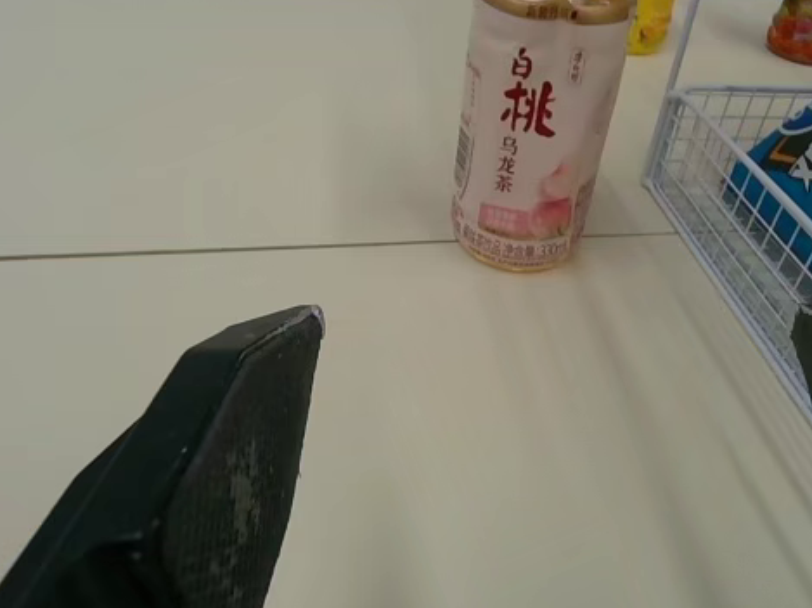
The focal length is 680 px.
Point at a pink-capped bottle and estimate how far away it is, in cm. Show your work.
Position in the image: (554, 0)
Edges: (468, 50), (618, 77)
Apparent size = √((618 − 468)² + (77 − 50)²) = 152 px
Physical size ≈ 5.7 cm
Distance from the camera = focal length × physical size / apparent size = 680 × 5.7 / 152 = 25.5 cm
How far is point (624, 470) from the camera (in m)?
0.226
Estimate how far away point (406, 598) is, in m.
0.184
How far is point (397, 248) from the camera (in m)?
0.301
